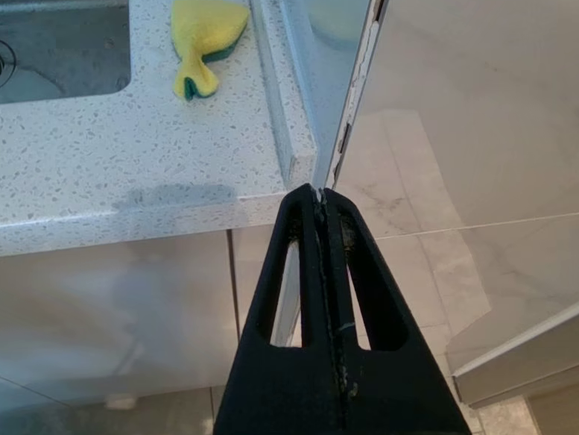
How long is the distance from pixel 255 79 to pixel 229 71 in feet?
0.07

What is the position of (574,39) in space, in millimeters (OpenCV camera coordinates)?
(120, -75, 207)

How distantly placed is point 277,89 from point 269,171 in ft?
0.18

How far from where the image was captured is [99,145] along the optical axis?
0.33 meters

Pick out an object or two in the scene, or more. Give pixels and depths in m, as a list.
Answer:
- sponge (203, 32): 0.354 m

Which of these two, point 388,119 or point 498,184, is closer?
point 388,119

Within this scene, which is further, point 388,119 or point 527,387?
point 527,387

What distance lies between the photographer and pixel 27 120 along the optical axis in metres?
0.33

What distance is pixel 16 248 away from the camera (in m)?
0.31

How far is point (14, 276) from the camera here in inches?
14.89

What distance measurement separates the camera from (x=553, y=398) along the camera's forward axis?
3.270ft

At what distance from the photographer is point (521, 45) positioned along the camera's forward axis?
20.4cm

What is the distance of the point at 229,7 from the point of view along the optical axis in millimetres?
376

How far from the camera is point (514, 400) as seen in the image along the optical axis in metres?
1.03

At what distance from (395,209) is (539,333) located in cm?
64.4

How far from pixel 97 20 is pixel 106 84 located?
11.9 centimetres

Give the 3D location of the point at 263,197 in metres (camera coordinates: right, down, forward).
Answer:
(-0.019, -0.013, 0.319)

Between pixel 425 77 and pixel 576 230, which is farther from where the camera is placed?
pixel 576 230
